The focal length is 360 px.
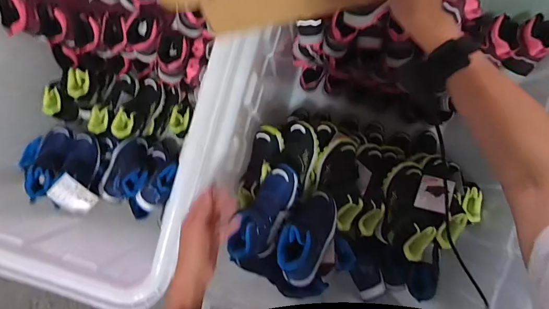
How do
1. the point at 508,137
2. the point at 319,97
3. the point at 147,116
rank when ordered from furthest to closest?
1. the point at 319,97
2. the point at 147,116
3. the point at 508,137

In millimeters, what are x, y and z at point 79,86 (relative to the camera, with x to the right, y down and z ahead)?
(-600, -208, 1109)

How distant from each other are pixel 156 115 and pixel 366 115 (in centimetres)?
73.9

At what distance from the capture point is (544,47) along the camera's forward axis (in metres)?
0.795

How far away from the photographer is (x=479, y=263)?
38.51 inches

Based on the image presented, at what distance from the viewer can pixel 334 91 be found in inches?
51.56

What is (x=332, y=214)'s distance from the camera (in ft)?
2.656

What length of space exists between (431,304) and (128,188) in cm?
93.8

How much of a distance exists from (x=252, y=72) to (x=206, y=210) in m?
0.347

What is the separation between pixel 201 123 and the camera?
0.730 metres

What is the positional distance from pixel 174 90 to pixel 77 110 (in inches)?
12.48

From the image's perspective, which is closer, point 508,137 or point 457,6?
point 508,137

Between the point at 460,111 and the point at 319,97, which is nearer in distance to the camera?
the point at 460,111

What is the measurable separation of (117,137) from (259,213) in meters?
0.616

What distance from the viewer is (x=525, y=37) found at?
831mm

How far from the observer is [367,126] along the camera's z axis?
1305 millimetres

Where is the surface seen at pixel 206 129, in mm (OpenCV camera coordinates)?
(-137, -50, 730)

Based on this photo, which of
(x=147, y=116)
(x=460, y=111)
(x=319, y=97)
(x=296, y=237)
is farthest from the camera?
(x=319, y=97)

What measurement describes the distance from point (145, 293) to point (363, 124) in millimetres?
916

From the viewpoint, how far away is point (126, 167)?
1043mm

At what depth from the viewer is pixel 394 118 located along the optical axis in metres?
1.275

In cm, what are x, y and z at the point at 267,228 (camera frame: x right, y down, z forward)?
(-1.5, 15.4, 75.1)

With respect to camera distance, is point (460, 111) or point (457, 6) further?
point (457, 6)
